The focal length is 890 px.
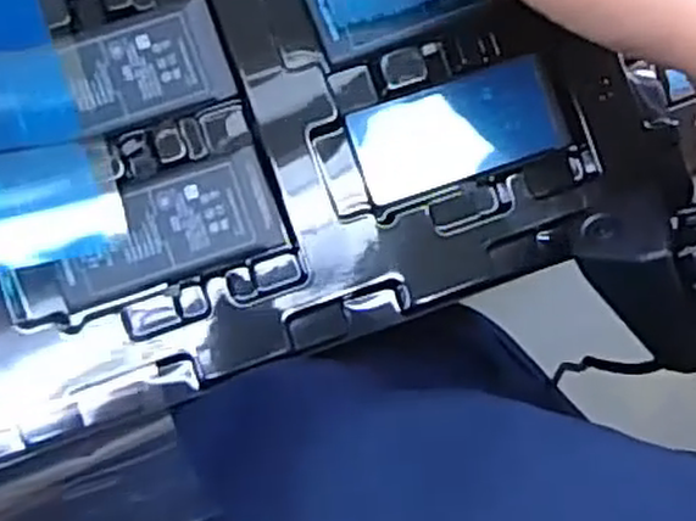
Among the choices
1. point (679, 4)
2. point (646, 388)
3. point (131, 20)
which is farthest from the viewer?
point (646, 388)

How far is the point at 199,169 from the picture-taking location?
31.1cm

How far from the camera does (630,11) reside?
0.245m

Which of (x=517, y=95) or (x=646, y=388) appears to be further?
(x=646, y=388)

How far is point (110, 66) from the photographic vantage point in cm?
30.8

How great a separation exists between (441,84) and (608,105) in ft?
0.199

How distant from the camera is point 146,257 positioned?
30.7 centimetres

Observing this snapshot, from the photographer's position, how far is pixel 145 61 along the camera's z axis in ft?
1.018

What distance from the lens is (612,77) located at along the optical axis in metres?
0.318

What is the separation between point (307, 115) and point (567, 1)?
9.9 centimetres

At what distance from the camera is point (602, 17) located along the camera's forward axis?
9.87 inches

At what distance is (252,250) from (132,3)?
95mm

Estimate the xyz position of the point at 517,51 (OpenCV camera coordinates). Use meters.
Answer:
(0.061, -0.076, 0.322)

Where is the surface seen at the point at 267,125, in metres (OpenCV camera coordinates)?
(-0.028, -0.046, 0.308)

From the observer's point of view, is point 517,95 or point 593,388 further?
point 593,388

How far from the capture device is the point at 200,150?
0.311m

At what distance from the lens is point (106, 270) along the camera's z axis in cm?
30.7

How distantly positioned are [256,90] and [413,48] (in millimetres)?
59

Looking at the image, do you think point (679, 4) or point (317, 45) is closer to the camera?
point (679, 4)

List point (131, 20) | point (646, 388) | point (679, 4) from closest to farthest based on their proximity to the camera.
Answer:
point (679, 4) → point (131, 20) → point (646, 388)

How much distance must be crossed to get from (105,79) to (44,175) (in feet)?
0.128

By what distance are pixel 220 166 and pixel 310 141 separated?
33mm

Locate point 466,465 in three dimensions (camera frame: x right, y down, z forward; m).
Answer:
(0.026, 0.045, 0.197)
